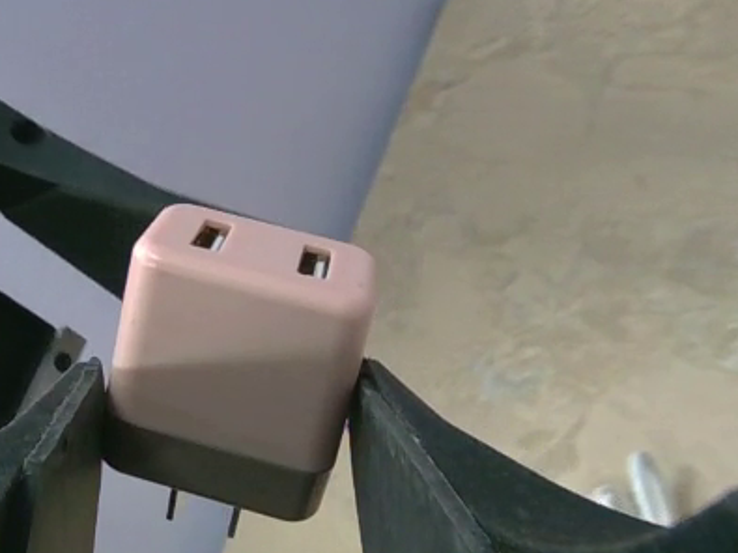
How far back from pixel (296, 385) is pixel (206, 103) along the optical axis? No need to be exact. around 56 centimeters
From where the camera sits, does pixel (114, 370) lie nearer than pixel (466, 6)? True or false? true
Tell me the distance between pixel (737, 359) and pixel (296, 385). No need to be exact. around 40 centimeters
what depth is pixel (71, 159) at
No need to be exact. around 19 centimeters
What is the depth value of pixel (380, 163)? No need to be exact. around 80 centimeters
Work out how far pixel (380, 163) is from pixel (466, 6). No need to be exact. around 17 centimeters
